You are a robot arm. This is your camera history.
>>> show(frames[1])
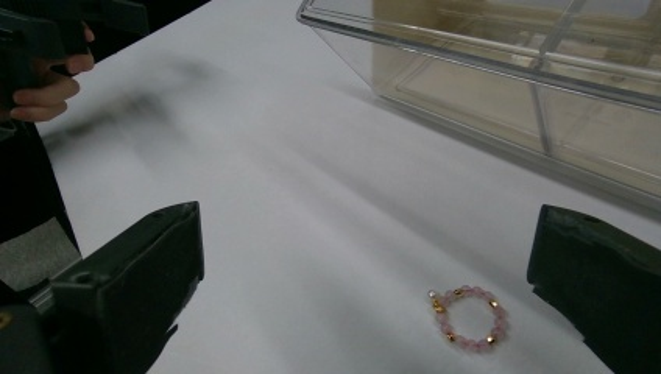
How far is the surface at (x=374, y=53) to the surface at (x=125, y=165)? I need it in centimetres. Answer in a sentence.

That's roughly 23.2 centimetres.

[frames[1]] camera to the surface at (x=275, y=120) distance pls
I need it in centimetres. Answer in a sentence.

The camera is 27.5 centimetres from the surface at (x=275, y=120).

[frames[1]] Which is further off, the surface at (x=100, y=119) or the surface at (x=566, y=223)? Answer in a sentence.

The surface at (x=100, y=119) is deeper.

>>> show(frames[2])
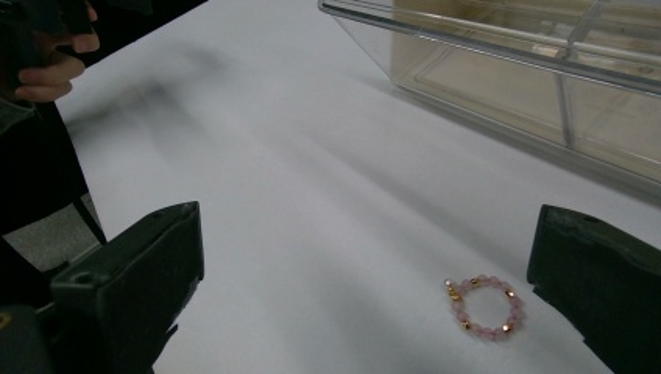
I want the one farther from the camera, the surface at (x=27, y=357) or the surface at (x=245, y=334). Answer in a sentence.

That's the surface at (x=245, y=334).

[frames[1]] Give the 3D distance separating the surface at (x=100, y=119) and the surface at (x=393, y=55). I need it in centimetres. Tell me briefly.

Roughly 33.1 centimetres in a straight line.

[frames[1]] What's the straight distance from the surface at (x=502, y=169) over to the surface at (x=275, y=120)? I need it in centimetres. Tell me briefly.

Roughly 17.1 centimetres.

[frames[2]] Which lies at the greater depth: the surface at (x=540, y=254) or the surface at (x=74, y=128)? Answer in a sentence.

The surface at (x=74, y=128) is farther.

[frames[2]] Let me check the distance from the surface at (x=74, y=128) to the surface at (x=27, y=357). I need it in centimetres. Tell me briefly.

Looks like 41.3 centimetres.

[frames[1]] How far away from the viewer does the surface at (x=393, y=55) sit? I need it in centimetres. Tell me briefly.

About 19.8 centimetres from the camera.

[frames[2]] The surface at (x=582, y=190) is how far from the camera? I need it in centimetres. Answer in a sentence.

It's 16.4 centimetres away.

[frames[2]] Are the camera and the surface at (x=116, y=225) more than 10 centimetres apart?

yes

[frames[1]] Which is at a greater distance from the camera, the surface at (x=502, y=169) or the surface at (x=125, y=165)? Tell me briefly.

The surface at (x=125, y=165).

